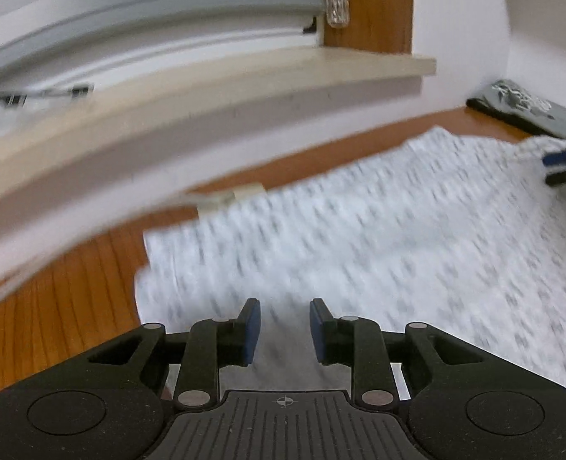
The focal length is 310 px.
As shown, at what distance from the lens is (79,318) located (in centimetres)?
18.1

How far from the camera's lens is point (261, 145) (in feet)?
1.110

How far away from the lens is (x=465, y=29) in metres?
0.465

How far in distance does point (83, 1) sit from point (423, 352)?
371 mm

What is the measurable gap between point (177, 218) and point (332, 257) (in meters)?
0.140

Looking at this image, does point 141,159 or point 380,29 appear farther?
point 380,29

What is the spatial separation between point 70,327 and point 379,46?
460 millimetres

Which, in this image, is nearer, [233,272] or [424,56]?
[233,272]

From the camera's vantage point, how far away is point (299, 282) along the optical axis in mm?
202

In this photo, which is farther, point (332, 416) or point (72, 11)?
point (72, 11)

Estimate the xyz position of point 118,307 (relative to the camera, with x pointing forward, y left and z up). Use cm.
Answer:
(19.1, 11.3, -5.3)

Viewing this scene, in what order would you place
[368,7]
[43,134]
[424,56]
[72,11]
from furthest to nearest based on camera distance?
[424,56], [368,7], [72,11], [43,134]

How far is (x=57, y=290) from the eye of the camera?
0.200 m

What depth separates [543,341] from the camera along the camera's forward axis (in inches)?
5.65

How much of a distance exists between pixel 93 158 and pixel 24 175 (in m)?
0.074

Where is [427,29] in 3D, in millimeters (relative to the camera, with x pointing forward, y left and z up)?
(402, -240, 331)

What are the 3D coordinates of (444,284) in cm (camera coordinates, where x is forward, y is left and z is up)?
(19.2, -11.0, -3.8)

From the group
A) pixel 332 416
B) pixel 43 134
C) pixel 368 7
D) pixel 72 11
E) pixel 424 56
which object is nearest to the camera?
pixel 332 416

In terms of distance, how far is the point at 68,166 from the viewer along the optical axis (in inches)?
8.70

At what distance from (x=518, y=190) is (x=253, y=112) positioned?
12.31 inches

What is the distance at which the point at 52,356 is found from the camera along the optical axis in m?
0.154

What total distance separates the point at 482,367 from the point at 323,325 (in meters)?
0.056

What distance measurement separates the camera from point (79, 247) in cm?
23.9
